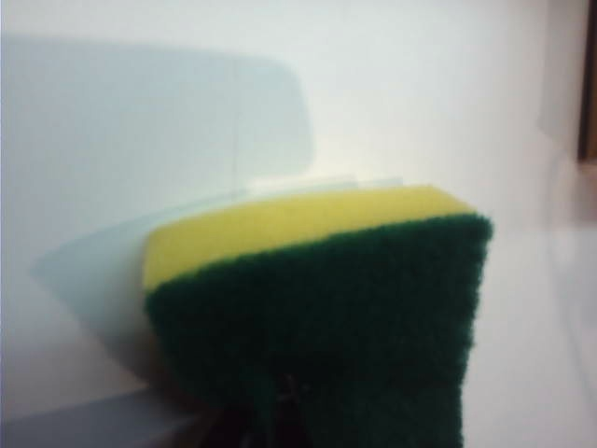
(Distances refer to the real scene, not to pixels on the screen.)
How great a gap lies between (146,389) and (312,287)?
0.043 meters

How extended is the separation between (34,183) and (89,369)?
0.123 ft

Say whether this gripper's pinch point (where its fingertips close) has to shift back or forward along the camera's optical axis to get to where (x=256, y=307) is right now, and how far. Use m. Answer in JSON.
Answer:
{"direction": "back", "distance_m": 0.017}

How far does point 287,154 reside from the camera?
102 mm

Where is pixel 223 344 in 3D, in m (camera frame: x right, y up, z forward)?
(-0.015, -0.022, 0.079)

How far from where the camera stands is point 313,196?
0.107 metres

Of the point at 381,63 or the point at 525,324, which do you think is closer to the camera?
the point at 381,63

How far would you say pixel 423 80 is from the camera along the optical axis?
0.402 feet

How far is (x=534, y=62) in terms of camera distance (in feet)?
0.486

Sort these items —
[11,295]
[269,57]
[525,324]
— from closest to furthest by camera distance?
[11,295] < [269,57] < [525,324]

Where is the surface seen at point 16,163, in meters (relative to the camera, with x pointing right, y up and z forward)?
(-0.051, 0.011, 0.075)

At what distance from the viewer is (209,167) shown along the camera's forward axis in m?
0.093

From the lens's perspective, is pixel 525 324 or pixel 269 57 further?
pixel 525 324

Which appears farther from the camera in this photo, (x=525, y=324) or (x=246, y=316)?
(x=525, y=324)

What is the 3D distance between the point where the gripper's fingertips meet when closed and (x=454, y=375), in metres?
0.044

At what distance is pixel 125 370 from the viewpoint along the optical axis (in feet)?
0.289

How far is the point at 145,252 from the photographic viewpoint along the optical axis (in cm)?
8.8

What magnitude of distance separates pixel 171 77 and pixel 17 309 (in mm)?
53

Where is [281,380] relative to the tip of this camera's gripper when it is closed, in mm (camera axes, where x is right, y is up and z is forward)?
(4, 7, -11)

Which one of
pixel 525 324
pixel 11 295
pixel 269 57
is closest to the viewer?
pixel 11 295

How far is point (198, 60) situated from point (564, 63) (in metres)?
0.140

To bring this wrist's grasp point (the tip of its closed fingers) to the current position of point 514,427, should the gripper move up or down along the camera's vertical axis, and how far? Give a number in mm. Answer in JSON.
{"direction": "down", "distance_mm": 42}

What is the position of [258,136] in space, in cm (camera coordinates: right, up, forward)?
(-1.1, 2.0, 9.8)

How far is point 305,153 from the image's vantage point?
0.105 m

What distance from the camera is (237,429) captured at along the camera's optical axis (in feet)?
0.260

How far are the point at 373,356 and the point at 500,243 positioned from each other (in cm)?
8.2

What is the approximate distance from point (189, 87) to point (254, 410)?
0.068 metres
